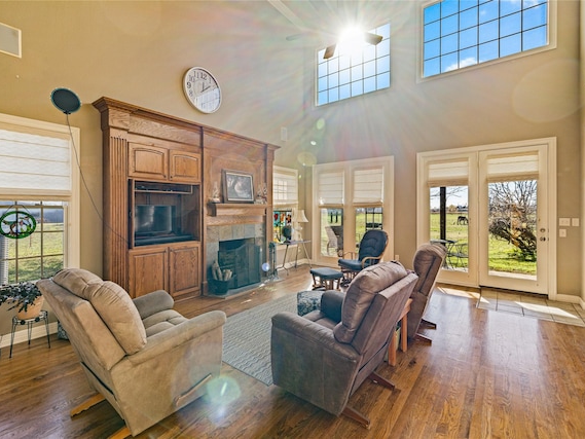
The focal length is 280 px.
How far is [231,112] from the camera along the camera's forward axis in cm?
531

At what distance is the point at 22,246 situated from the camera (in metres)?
3.07

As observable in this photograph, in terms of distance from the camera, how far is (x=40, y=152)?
121 inches

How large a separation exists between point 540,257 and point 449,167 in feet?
6.74

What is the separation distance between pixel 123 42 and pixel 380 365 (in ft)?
16.3

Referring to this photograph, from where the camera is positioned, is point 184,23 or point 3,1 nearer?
point 3,1

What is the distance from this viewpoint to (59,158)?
321 cm

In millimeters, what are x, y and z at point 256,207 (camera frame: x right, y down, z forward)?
(-687, -233, 5356)

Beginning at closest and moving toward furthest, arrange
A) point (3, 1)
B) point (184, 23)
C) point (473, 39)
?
1. point (3, 1)
2. point (184, 23)
3. point (473, 39)

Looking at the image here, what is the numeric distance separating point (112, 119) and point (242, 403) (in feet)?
11.3

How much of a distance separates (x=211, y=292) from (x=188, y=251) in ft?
2.64

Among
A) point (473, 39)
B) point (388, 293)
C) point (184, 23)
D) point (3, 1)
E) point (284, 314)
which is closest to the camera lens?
point (388, 293)

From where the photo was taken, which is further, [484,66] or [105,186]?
[484,66]

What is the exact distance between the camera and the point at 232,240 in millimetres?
5104

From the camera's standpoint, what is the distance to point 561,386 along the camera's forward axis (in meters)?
2.36

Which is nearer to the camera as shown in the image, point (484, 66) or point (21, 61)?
point (21, 61)

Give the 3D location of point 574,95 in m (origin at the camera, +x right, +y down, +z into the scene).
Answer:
(4.26, -1.88, 4.41)

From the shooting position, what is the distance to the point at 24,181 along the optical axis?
2.98 m

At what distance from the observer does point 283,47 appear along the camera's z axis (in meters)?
6.41

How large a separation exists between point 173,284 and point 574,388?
174 inches

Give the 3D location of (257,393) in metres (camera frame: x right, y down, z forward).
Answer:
(-0.28, 1.35, 2.21)

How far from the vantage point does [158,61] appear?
13.7 ft

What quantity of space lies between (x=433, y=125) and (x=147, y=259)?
5.55 metres
